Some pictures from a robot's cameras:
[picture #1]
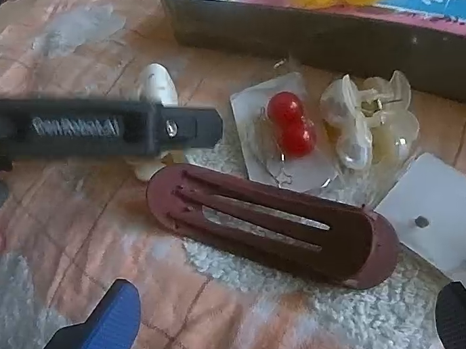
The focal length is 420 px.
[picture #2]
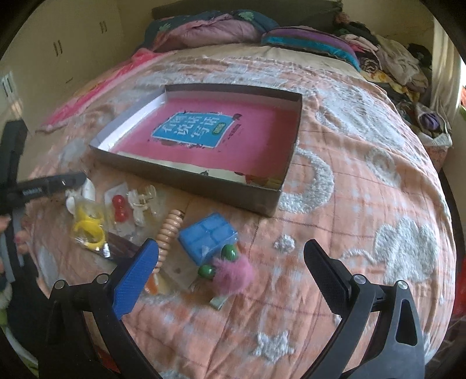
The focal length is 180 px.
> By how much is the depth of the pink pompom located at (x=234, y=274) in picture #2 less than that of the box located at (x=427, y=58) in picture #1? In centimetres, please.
6.0 centimetres
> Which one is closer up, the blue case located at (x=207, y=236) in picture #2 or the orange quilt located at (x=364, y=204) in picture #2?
the blue case
